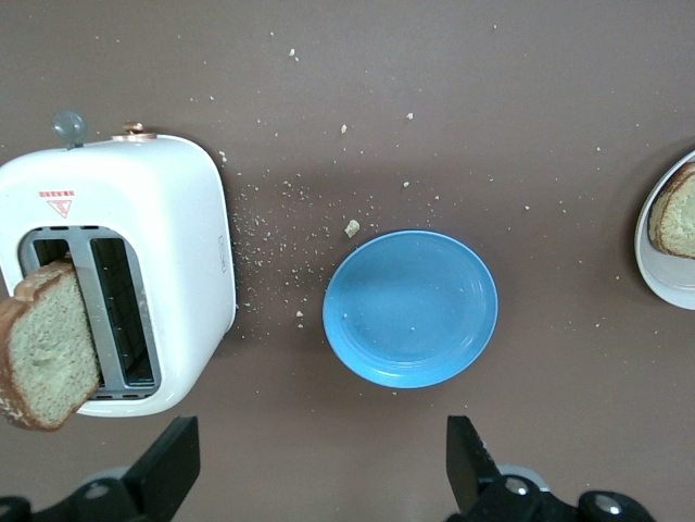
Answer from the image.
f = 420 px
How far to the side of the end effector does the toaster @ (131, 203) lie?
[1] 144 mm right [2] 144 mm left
[2]

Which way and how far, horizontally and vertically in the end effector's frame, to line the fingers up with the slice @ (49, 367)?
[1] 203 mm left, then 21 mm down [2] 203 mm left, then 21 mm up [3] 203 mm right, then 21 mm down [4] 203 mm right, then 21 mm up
[1]

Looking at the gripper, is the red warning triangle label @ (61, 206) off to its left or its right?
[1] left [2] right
[1]

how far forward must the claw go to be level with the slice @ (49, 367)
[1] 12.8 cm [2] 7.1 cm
[1]

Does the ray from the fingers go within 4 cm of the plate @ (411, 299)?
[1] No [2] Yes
[1]

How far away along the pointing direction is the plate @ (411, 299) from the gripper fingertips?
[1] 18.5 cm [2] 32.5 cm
[2]

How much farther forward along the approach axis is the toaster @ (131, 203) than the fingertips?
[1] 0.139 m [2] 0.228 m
[1]

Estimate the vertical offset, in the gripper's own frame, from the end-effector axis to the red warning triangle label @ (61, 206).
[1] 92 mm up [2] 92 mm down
[1]

